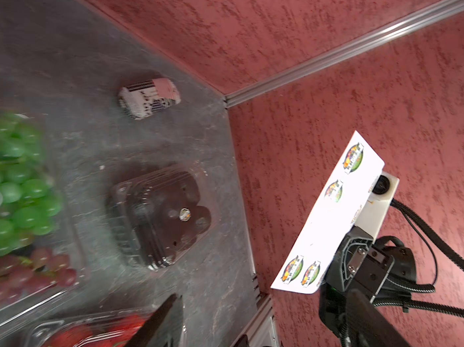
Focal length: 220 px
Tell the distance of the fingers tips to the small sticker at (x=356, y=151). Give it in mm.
My estimate: 115 millimetres.
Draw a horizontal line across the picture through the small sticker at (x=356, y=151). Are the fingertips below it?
Yes.
